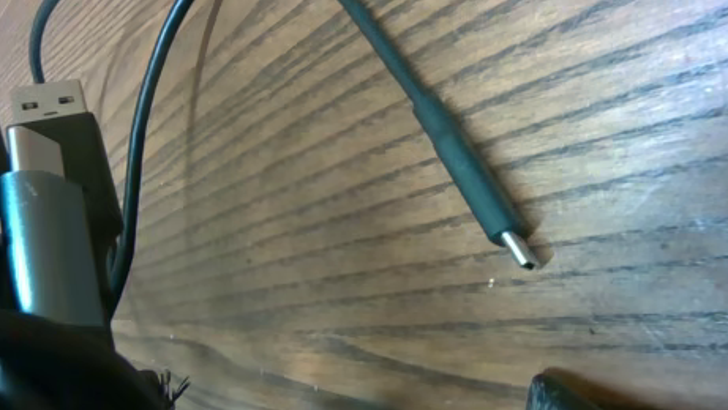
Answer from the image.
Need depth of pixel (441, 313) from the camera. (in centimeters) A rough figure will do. The camera is 11 centimeters from pixel (441, 313).
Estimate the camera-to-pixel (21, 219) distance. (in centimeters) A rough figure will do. Roughly 9 centimeters.
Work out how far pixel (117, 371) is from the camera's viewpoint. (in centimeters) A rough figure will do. 8 centimeters or so.
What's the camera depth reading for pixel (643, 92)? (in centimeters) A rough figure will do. Pixel (643, 92) sits about 9 centimeters away.
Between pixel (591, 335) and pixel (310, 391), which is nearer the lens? Pixel (591, 335) is nearer the lens.
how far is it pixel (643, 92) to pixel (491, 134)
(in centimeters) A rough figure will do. About 3 centimeters, straight-line.
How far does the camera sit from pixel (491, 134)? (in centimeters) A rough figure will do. Roughly 11 centimeters from the viewpoint.
